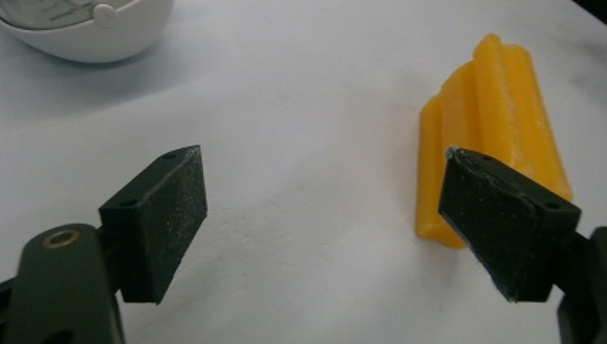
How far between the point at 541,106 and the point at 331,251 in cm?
12.8

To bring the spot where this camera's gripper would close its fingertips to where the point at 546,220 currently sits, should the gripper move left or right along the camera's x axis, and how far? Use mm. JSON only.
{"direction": "right", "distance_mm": 48}

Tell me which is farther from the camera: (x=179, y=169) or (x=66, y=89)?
(x=66, y=89)

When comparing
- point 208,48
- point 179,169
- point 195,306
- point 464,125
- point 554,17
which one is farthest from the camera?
point 554,17

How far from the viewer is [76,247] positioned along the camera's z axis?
0.065 m

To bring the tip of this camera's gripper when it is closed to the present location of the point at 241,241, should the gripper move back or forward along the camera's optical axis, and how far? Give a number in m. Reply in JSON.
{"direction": "forward", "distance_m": 0.043}

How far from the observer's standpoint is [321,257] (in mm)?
157

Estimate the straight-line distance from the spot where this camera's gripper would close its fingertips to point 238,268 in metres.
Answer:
0.070

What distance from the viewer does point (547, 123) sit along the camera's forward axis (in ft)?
0.486

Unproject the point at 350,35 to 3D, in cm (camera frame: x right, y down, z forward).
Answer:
(3.9, -11.4, 25.8)

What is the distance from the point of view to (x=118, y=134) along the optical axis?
163 millimetres

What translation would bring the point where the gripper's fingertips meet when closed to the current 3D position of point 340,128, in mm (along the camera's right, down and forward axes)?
(19, -24, 97)

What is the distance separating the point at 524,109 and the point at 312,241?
12.4 centimetres

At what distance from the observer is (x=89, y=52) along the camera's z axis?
158 mm

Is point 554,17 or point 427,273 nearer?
point 427,273

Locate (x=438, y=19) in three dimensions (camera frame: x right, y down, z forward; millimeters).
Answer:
(134, -151, 306)

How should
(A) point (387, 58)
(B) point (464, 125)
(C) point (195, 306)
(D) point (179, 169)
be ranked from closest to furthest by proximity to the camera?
(D) point (179, 169)
(C) point (195, 306)
(B) point (464, 125)
(A) point (387, 58)

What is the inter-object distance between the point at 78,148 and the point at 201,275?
0.295ft

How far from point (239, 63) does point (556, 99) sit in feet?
0.948

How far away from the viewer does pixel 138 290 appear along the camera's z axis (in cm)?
7.3

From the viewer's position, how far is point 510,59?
175 mm

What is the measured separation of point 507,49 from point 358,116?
0.309ft

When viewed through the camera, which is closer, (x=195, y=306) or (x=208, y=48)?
(x=195, y=306)

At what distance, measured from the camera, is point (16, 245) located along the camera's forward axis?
127mm

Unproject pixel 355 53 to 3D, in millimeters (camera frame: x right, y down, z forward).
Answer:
(41, -94, 247)

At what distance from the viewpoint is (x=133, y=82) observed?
0.594ft

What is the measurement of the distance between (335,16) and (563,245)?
250mm
